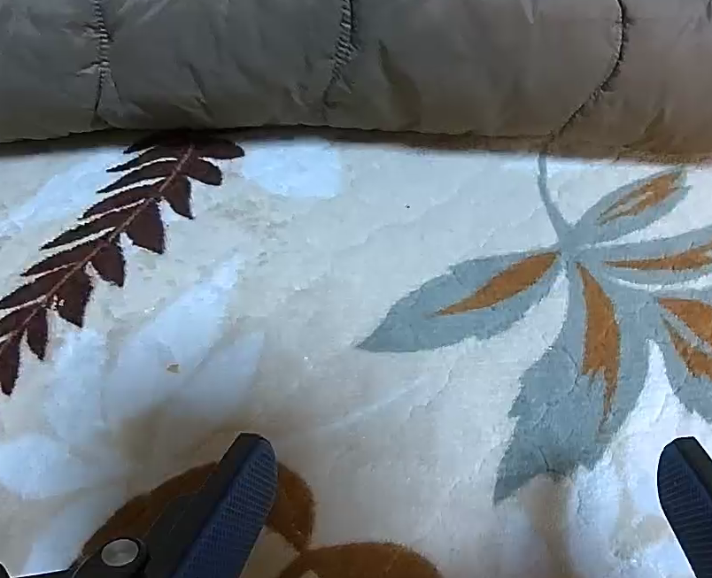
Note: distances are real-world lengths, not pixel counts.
distance from the point at <164, 317> to the point at <0, 306>: 76 mm
distance from the point at <488, 450> to the point at <26, 288>: 178 mm
distance from the point at <516, 420> to the point at <50, 99>: 220 mm
more remote of the point at <516, 420> and the point at <26, 288>: the point at <26, 288>
more distant: the point at <164, 317> or the point at <488, 450>: the point at <164, 317>
the point at <490, 539> vs the point at <50, 99> farther: the point at <50, 99>
